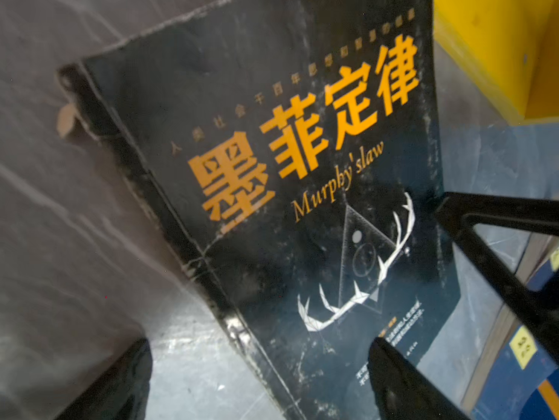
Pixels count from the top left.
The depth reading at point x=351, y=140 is 11.3 centimeters.
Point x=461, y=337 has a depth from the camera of 26.5 centimeters.
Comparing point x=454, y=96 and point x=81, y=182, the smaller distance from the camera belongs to point x=81, y=182.
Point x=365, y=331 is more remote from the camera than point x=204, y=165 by 6.4 centimeters.
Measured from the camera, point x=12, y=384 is 7.3 centimeters away.
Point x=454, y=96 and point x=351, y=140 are 13.1 centimeters apart.
